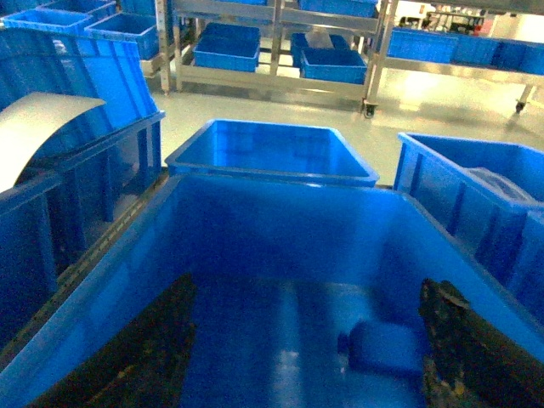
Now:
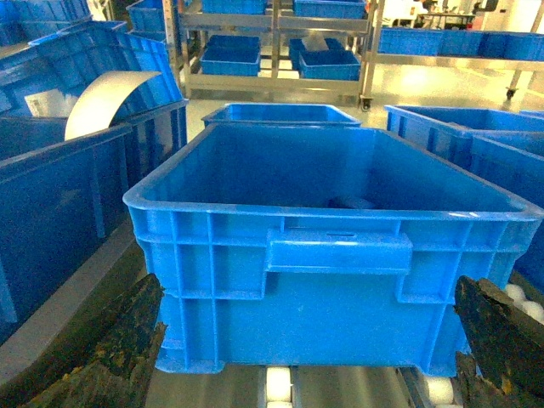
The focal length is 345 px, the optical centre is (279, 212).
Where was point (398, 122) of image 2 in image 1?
[414, 159]
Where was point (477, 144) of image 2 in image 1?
[532, 227]
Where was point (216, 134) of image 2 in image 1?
[183, 190]
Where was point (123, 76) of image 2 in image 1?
[50, 105]
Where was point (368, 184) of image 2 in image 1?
[381, 262]
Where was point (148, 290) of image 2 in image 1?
on the gripper
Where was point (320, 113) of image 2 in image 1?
[321, 138]
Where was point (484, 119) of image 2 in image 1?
[512, 158]
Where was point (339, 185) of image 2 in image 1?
[343, 260]
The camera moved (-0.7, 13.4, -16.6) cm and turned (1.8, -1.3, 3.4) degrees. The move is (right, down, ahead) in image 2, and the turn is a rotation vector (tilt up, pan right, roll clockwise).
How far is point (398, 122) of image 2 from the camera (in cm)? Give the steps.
Same point in image 1: (414, 159)
Lens distortion: small
Without the rotation = (414, 159) rotated by (-1.8, 1.3, -3.4) degrees = (419, 161)
Shift in y = 161 − 122 = 39 px
Pixels from centre = 161 − 212 = -51 px
Depth = (focal length × move down − pixels from centre × move ahead) ÷ shift = (345 × 13.4 − (-51) × (-16.6)) ÷ 39 = (4623 − 846.6) ÷ 39 = 3776.4 ÷ 39 = 96.8 cm
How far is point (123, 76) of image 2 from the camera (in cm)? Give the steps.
Same point in image 1: (50, 105)
Lens distortion: small
Without the rotation = (50, 105) rotated by (-1.8, 1.3, -3.4) degrees = (58, 131)
Shift in x = 58 − 123 = -65 px
Pixels from centre = 58 − 279 = -221 px
Depth = (focal length × move right − pixels from centre × move ahead) ÷ shift = (345 × (-0.7) − (-221) × (-16.6)) ÷ (-65) = (-241.5 − 3668.6) ÷ (-65) = -3910.1 ÷ (-65) = 60.2 cm
